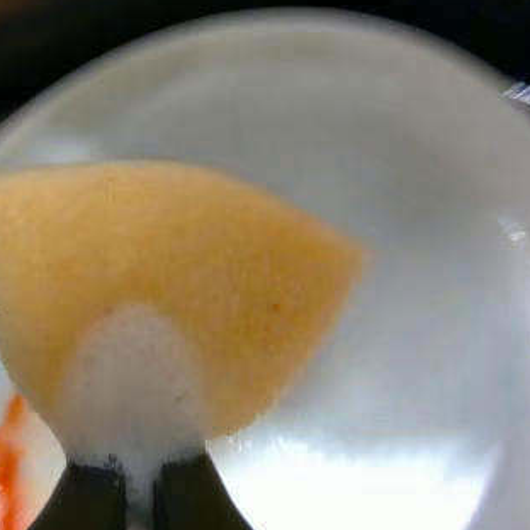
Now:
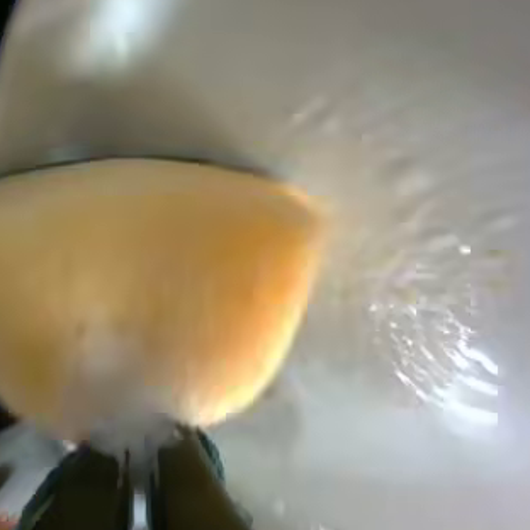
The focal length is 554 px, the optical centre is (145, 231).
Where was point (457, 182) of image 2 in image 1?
out of view
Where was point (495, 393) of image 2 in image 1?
out of view
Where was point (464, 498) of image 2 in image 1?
out of view
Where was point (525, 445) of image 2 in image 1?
out of view
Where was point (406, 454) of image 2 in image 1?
out of view
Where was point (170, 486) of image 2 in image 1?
on the gripper
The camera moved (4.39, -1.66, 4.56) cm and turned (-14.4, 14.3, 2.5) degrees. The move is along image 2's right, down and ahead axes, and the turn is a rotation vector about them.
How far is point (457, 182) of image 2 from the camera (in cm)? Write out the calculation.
Match in image 1: out of view, so can't triangulate
Depth ~ 9.7 cm
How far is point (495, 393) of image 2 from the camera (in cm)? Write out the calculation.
Match in image 1: out of view, so can't triangulate
Depth ~ 11.0 cm
